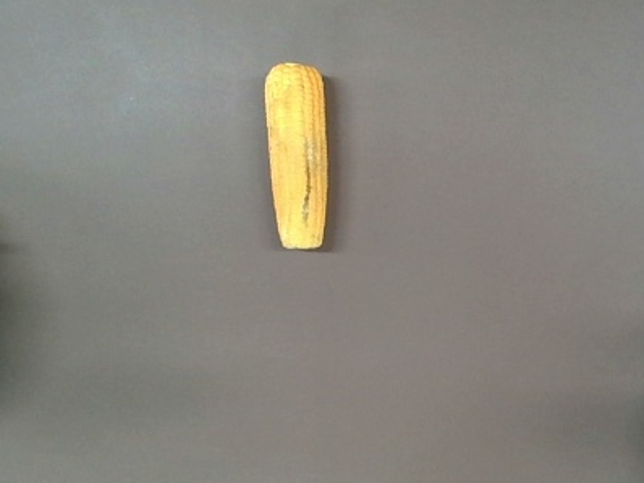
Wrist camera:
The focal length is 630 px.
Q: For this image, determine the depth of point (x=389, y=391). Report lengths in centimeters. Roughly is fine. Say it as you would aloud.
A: fifty-nine centimetres
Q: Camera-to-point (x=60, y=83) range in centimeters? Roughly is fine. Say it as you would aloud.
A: sixty-one centimetres
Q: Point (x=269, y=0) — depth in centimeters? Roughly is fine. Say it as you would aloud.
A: fifty-seven centimetres
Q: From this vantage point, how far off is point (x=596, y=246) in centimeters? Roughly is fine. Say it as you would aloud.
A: fifty-four centimetres
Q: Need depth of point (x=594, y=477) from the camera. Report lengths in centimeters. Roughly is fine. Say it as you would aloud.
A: fifty-six centimetres
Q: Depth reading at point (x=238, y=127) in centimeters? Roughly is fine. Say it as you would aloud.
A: fifty-eight centimetres
